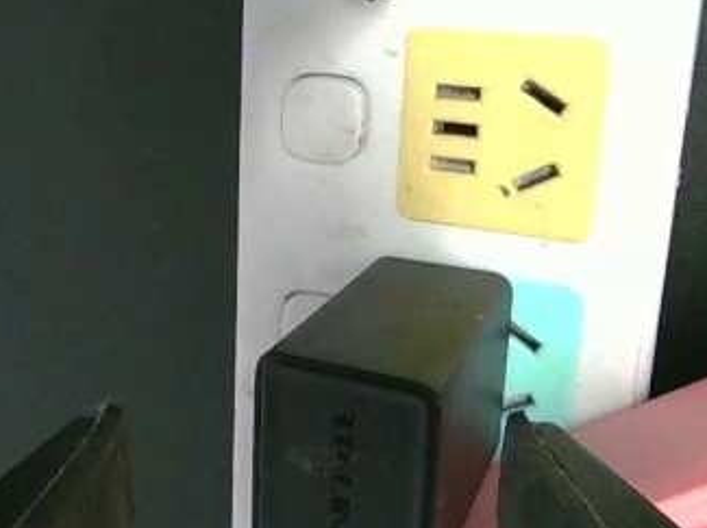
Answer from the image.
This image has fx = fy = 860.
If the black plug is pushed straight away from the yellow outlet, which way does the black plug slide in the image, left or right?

left

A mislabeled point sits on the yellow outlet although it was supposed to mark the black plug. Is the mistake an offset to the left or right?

right

